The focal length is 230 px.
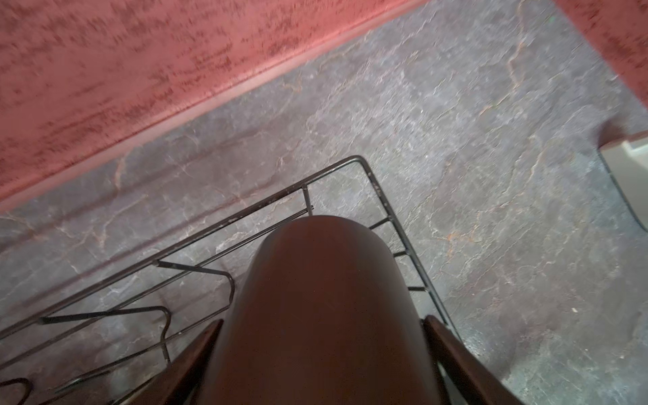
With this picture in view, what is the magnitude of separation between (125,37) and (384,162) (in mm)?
299

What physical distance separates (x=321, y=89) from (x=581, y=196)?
1.223 feet

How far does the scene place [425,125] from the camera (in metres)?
0.313

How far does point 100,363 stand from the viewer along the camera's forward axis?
243 millimetres

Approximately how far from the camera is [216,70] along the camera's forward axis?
297mm

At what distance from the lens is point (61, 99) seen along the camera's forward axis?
0.758 ft

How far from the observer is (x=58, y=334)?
24.7 cm

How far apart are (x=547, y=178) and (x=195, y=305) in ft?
1.541

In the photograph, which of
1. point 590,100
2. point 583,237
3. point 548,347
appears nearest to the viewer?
point 548,347

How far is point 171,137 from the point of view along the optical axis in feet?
0.979

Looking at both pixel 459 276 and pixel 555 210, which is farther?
pixel 555 210

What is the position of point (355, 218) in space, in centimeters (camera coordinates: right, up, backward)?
(4.3, -2.1, -28.4)

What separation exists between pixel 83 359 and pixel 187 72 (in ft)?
1.057

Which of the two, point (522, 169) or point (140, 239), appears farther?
point (522, 169)

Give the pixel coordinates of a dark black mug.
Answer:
[322, 280]

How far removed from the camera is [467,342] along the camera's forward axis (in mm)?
260

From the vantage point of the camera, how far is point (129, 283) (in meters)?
0.260

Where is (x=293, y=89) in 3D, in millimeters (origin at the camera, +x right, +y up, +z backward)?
(-39, 145, -317)
